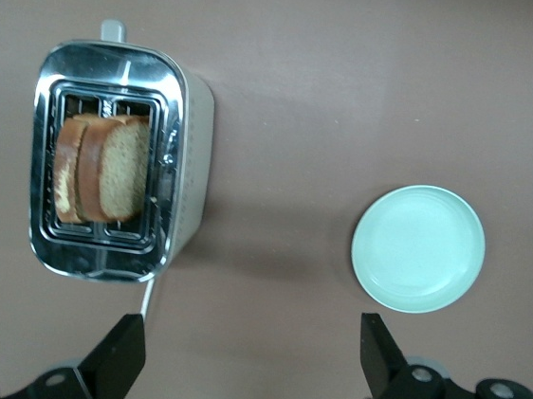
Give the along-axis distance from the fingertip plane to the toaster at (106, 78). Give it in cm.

Close to 21cm.

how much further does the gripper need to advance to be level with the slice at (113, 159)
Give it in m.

0.18m in the pointing direction.

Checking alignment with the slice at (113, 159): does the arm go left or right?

It's left for the slice at (113, 159).

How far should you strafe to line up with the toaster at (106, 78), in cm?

Looks like 16cm to the left.

